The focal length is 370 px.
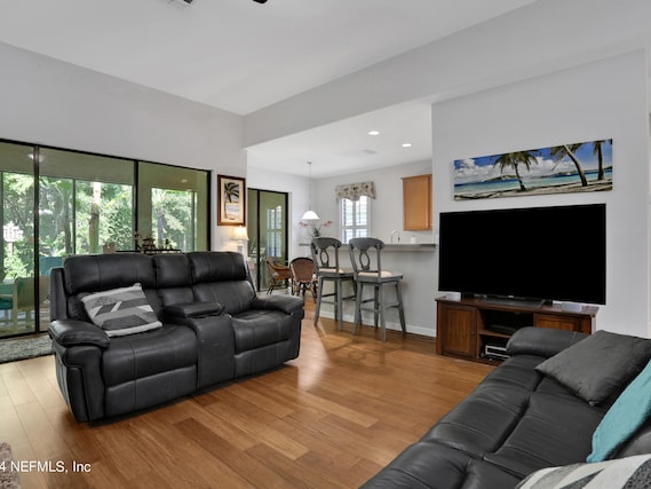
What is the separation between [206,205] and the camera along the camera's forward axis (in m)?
5.80

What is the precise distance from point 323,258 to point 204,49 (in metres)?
2.92

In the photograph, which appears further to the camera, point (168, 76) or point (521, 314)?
point (168, 76)

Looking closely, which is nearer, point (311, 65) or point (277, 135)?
point (311, 65)

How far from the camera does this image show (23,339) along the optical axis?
4.16 metres

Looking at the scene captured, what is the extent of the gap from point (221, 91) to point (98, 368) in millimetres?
4024

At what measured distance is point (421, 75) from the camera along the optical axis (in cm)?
376

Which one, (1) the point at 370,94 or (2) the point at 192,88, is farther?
(2) the point at 192,88

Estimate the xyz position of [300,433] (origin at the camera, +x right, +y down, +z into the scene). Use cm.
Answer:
(-15, 113, 219)

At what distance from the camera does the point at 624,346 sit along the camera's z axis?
1.66 metres

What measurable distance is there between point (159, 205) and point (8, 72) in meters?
2.11

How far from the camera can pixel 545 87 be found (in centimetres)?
326

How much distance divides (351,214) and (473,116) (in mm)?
4901

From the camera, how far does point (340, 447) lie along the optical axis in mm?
2044

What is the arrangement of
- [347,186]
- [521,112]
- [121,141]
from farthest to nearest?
[347,186] > [121,141] > [521,112]

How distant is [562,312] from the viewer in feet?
9.78

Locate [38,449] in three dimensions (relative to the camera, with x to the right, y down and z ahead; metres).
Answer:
(-1.57, 1.12, 2.03)

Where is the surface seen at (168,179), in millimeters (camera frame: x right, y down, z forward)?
(-2291, -955, 5388)

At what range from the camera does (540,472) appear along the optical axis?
2.45 ft

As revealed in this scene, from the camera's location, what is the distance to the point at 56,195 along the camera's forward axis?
4496mm

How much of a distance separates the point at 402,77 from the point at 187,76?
2684 millimetres

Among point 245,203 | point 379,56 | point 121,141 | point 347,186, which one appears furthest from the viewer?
point 347,186

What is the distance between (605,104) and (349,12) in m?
2.29
